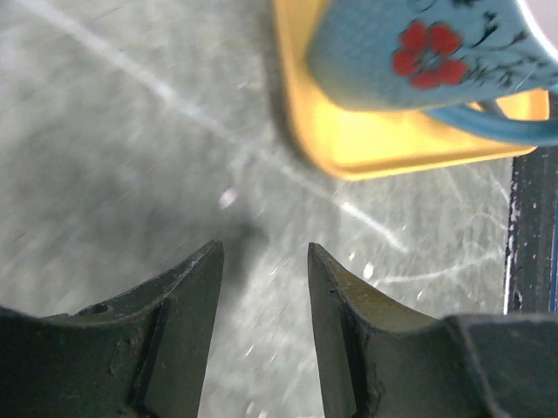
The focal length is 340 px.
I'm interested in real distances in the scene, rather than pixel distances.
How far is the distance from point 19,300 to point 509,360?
0.502 ft

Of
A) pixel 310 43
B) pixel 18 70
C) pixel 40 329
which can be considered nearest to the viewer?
pixel 40 329

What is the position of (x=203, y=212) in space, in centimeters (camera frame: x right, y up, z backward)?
(-3.4, 0.0, -15.7)

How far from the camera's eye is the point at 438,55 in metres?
0.11

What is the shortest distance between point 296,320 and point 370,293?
0.09m

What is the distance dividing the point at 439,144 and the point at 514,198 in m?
0.10

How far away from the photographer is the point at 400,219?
21.0 centimetres

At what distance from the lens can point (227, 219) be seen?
162 mm

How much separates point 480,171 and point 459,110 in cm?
9.6

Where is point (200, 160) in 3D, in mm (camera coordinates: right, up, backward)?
(-35, 23, -156)

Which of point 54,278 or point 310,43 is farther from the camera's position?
point 310,43

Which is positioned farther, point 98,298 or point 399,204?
point 399,204

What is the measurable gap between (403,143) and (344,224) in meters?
0.06

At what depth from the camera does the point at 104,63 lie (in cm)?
13.8

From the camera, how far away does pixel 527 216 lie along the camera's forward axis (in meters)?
0.27

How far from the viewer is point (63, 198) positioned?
13.2 centimetres

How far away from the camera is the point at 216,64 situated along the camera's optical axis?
0.16 m

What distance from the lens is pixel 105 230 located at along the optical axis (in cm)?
13.9

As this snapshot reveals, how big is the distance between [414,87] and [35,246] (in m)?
0.16

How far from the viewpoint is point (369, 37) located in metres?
0.12

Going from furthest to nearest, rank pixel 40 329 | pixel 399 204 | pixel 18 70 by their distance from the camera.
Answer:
pixel 399 204 > pixel 18 70 > pixel 40 329

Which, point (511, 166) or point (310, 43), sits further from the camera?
point (511, 166)

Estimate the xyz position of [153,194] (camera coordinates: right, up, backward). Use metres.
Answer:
(-0.054, 0.007, -0.147)
